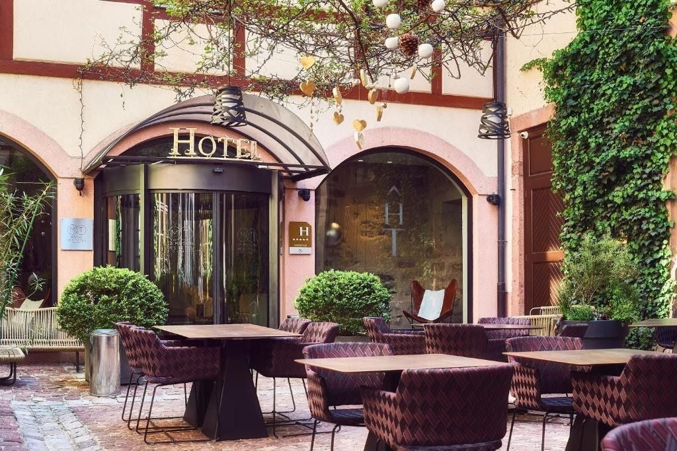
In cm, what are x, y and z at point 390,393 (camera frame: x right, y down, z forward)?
(23, 76, 393)

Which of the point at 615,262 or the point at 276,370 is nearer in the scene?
the point at 276,370

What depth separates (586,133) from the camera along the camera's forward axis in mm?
11562

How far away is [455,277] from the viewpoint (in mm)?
13828

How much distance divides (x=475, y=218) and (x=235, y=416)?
775 centimetres

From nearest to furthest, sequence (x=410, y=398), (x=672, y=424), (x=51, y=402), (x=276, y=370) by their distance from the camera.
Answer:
1. (x=672, y=424)
2. (x=410, y=398)
3. (x=276, y=370)
4. (x=51, y=402)

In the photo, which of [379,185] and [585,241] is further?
[379,185]

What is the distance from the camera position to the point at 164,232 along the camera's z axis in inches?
431

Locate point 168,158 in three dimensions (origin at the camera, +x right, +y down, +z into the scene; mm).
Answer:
(-2059, -819, 10664)

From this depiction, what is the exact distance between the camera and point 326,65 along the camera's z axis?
1023 cm

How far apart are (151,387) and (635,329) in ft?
19.0

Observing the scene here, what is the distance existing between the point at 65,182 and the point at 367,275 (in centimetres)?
404

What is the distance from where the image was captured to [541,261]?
505 inches

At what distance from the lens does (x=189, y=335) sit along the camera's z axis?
6.41 m

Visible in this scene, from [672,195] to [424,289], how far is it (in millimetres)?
4689

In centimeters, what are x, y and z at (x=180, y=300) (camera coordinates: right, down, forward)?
(-197, 94, 1095)

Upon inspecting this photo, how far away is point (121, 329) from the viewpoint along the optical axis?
667cm

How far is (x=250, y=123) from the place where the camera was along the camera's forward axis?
11.2 metres

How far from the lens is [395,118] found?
42.4 feet

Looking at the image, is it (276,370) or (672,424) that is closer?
(672,424)

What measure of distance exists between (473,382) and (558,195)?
29.7ft

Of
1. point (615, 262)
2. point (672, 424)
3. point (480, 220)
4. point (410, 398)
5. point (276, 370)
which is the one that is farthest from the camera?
point (480, 220)

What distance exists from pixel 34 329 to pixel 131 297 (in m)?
1.56
